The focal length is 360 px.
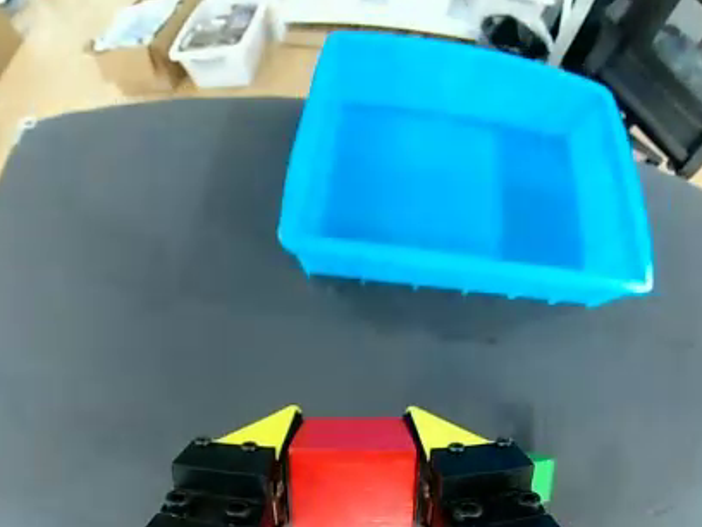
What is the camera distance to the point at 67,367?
0.217 metres

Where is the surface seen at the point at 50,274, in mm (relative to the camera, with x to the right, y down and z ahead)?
(-263, 8, 238)

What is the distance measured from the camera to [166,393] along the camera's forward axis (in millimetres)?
217

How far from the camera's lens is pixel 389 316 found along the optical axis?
0.773 feet

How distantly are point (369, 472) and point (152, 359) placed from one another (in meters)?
0.202

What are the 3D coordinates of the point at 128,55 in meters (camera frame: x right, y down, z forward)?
(-0.837, -0.788, 1.014)

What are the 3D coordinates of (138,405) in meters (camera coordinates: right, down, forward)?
(-0.152, 0.100, 0.213)

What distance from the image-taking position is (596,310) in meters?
0.237

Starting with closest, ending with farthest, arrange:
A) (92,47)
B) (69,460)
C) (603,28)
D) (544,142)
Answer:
(69,460) → (544,142) → (603,28) → (92,47)

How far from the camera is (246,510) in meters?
0.064

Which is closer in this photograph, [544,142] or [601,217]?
[601,217]

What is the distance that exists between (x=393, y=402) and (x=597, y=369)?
163 millimetres

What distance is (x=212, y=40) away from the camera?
1.118 metres

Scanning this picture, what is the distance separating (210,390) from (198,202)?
0.455 ft

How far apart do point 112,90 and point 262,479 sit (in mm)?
1798

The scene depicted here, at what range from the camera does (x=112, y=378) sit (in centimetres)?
21.7

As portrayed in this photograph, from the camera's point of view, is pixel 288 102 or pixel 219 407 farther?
pixel 288 102

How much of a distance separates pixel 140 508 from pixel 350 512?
0.221 meters

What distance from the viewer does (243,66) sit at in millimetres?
1130

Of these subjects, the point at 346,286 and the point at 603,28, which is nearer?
the point at 346,286

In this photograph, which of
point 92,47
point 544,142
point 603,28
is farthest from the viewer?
point 92,47

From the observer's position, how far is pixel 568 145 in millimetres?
271

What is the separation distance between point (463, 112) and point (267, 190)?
17.2 centimetres
